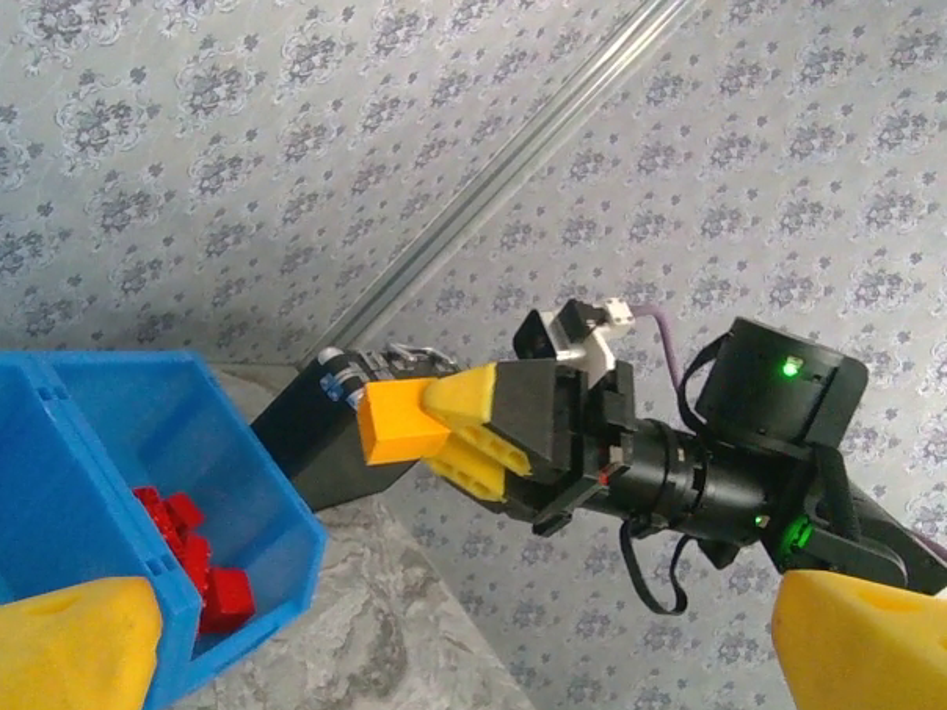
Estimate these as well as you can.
[INFO] fingertip-to-blue tray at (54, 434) distance: 37.9 cm
